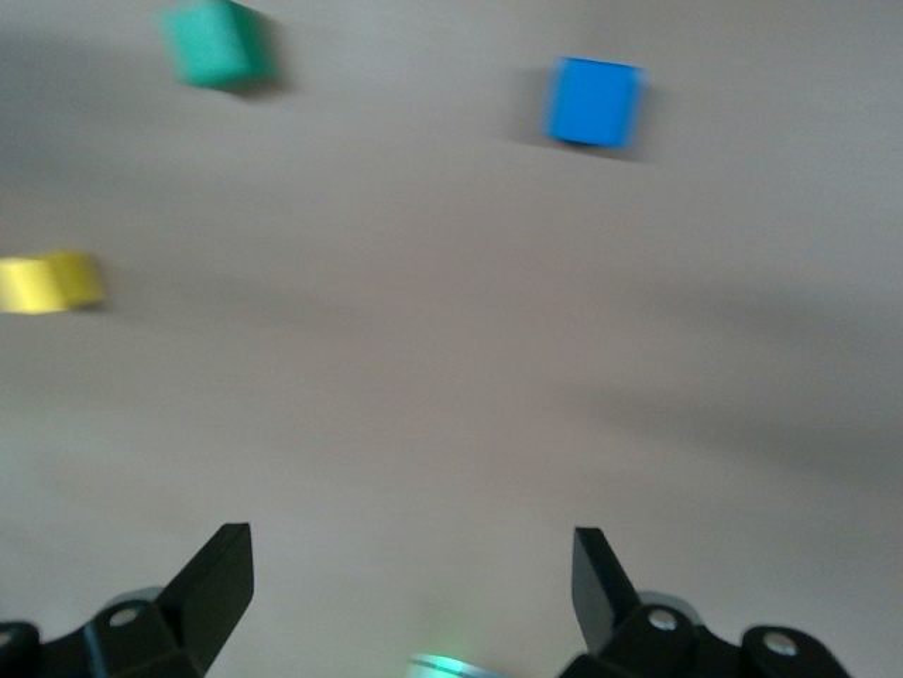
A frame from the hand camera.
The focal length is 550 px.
Which image half, right or left, should the arm drop a lid in so it shares a side with the blue block at [594, 102]?
Answer:
right
If a push sent the blue block at [594, 102] sliding away from the green cube at [215, 36], which direction would it head from the camera's viewpoint, left or right?
Answer:
right
Which side of the green cube at [215, 36] is its near side to the gripper, left or right, as the camera sees it?
Answer:
right
